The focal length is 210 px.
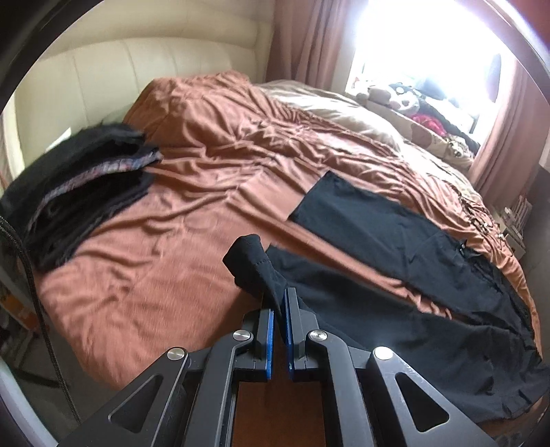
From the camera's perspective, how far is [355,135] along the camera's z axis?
0.763 meters

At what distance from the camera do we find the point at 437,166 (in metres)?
0.944

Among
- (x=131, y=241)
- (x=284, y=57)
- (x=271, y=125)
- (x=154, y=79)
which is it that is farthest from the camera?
(x=284, y=57)

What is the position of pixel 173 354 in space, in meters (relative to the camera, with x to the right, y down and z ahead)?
(-0.038, 0.044, 0.063)

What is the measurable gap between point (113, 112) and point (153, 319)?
690mm

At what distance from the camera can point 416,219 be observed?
17.44 inches

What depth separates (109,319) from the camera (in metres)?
0.169

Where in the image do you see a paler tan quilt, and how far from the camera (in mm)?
[343, 113], 842 mm

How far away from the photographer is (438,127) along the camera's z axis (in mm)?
1130

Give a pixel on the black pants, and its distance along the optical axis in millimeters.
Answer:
[395,309], 246 millimeters

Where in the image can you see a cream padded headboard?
(137, 65)

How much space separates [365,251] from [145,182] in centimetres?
41.3

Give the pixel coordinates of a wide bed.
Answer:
(193, 240)

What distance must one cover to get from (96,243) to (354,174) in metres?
0.606

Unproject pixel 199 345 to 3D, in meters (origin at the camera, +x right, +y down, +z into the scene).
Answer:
(-0.077, 0.110, 0.184)

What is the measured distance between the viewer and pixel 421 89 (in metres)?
1.151

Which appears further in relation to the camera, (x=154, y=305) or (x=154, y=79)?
(x=154, y=79)

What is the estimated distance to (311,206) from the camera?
1.297 ft

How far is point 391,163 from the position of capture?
66.8cm

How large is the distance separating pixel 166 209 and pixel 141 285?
150 millimetres

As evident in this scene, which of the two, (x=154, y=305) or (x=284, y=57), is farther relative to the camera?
(x=284, y=57)
